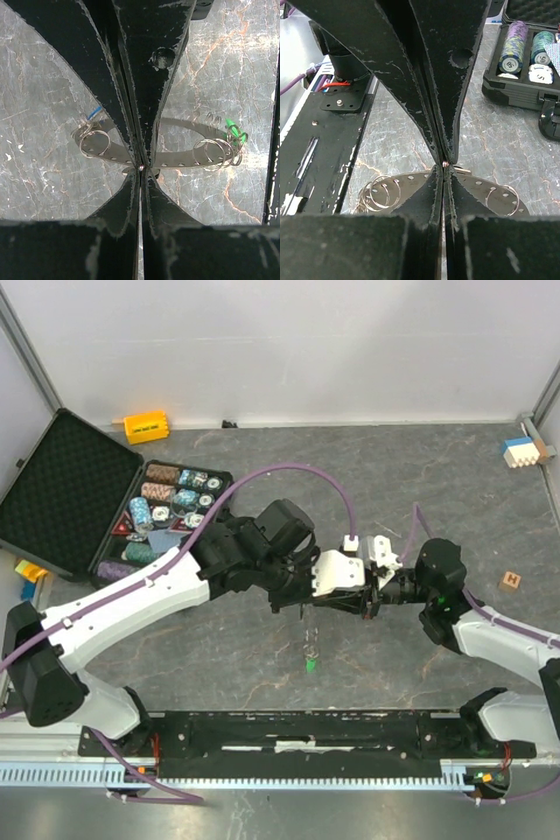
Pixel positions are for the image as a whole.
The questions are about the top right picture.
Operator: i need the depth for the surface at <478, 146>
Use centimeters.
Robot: 37.8 centimeters
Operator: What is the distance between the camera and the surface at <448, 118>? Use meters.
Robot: 0.113 meters
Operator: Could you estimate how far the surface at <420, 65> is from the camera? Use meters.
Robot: 0.092 meters
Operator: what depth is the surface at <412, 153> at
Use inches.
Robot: 15.0 inches
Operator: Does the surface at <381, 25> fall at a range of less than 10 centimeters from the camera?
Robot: Yes
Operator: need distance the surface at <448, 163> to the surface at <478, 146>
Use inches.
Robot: 9.7 inches
